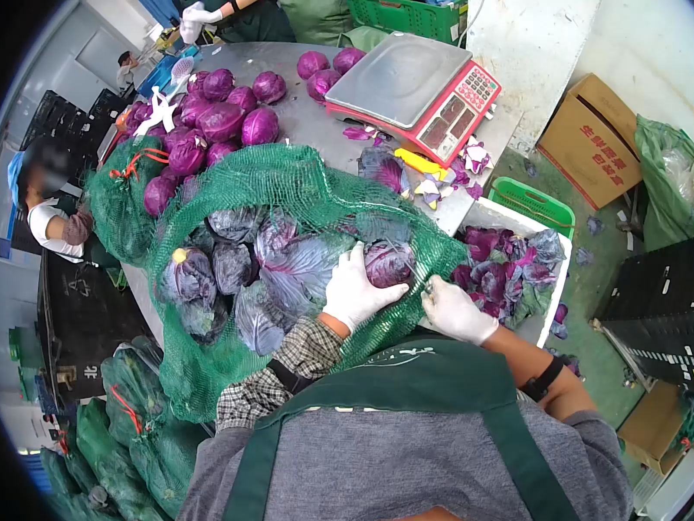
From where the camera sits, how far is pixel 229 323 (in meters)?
0.553

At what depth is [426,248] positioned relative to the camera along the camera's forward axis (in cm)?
43.9

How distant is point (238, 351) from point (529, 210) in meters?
1.189

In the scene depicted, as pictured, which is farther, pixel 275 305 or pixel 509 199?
pixel 509 199

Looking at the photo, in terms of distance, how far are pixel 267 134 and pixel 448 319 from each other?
22.76 inches

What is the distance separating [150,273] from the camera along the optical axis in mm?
424

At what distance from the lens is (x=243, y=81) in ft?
2.525

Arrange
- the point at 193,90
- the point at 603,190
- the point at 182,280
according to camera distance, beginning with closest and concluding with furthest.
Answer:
the point at 182,280 → the point at 193,90 → the point at 603,190

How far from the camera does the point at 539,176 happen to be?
1186mm

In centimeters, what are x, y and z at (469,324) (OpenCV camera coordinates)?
(17.6, 9.4, 34.8)

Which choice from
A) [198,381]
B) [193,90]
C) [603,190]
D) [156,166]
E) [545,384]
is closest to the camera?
[545,384]

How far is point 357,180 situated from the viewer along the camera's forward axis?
51.3 centimetres

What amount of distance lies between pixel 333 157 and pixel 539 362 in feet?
1.898

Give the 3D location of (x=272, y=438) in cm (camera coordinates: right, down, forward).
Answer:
(-6.4, 14.1, 17.2)

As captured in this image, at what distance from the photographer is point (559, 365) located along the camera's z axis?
10.35 inches

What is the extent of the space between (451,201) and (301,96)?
0.531 meters

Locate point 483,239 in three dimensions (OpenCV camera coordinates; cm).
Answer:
(44.2, -6.9, 78.4)

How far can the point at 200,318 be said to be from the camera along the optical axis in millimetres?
501

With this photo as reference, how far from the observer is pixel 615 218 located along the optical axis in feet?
3.255

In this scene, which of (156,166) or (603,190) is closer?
(156,166)

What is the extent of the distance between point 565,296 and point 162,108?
207.8cm

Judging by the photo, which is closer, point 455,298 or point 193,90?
point 455,298

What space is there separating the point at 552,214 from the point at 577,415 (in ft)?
3.508
